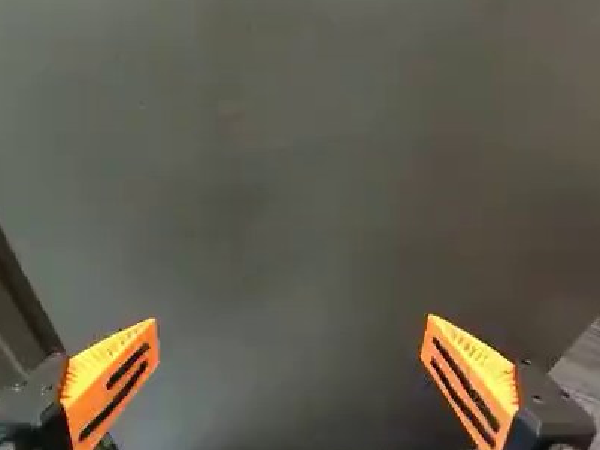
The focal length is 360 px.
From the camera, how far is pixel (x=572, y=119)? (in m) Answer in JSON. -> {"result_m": 0.389}
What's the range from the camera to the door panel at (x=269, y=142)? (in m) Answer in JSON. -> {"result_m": 0.355}
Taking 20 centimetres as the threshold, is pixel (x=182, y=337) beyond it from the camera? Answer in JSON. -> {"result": true}
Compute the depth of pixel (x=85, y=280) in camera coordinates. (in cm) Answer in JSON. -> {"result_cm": 41.9}
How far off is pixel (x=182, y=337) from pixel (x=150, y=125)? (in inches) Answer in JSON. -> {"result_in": 12.5}
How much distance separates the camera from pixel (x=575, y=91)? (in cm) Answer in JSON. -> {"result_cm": 37.0}
